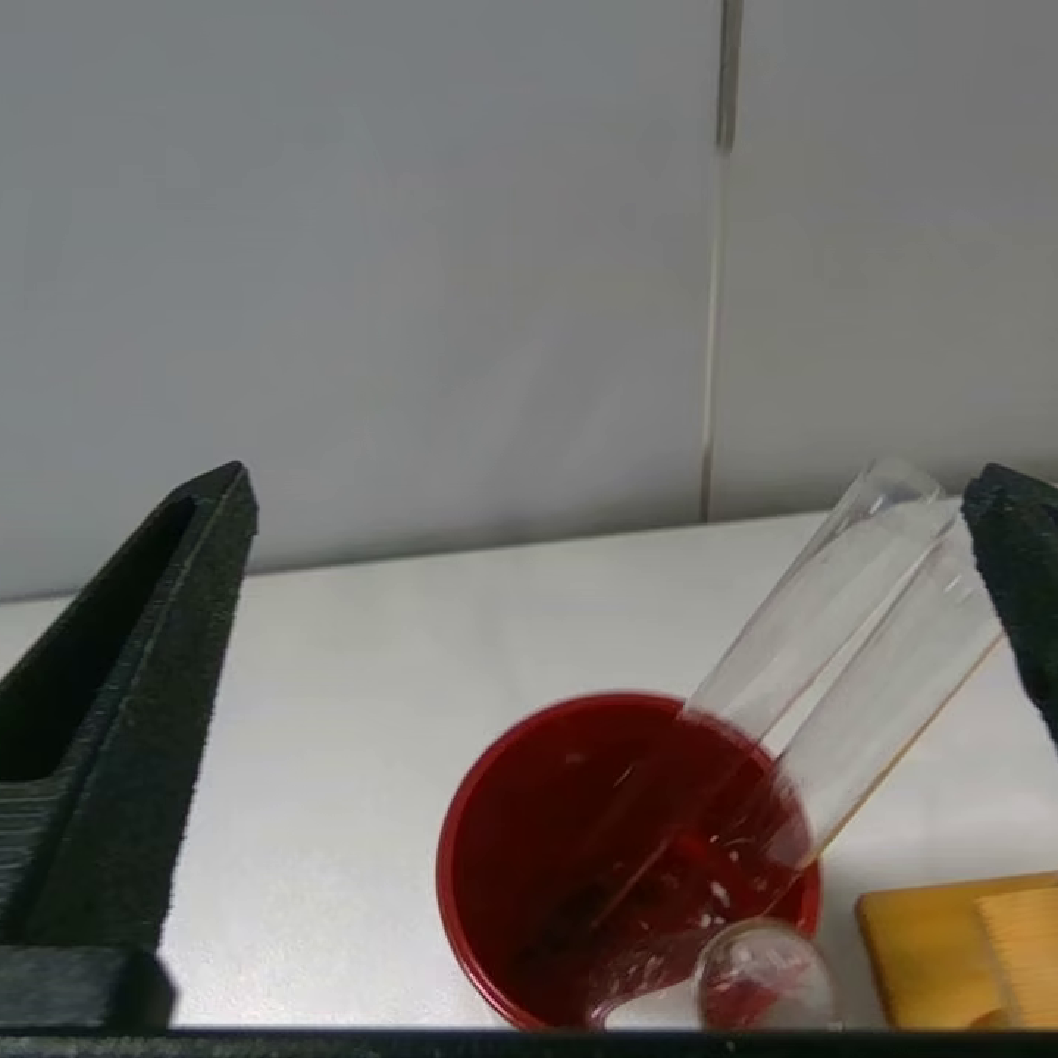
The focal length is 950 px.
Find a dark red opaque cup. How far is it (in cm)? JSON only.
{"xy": [532, 798], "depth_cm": 23.2}
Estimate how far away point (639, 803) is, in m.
0.230
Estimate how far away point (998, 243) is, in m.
0.306
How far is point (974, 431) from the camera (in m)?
0.365
